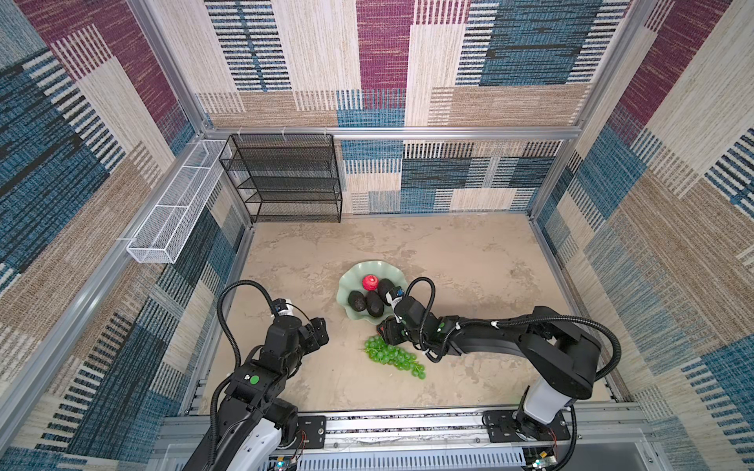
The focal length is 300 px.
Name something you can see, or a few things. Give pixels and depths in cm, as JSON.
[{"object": "black wire mesh shelf rack", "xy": [279, 177], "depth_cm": 112.7}, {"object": "white wire mesh basket", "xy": [160, 238], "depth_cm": 71.4}, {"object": "aluminium front rail", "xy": [447, 440], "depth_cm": 73.9}]
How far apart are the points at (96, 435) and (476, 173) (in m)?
1.253
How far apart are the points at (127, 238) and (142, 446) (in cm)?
49.4
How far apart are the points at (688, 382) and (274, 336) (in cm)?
89.1
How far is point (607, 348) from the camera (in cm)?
89.0
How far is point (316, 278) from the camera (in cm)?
104.3
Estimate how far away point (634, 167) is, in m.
0.773
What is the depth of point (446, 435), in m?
0.749
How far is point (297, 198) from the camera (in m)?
1.200
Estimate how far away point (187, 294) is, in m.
0.874
